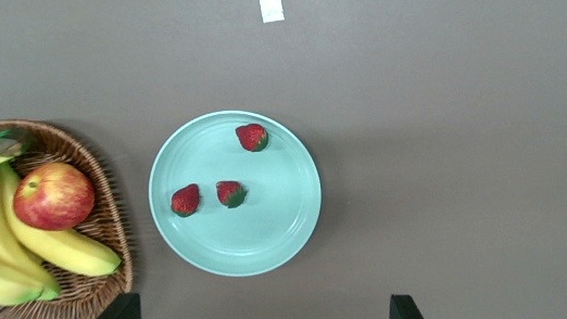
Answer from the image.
Query: If the camera can't move and both are equally far away, which of the mint-green plate near (248, 240) or the red strawberry near (252, 135) would need a more telephoto setting to fill the picture?
Result: the red strawberry
Query: Should the robot plan a narrower path for the mint-green plate near (248, 240) than for the red strawberry near (252, 135)?
Result: no
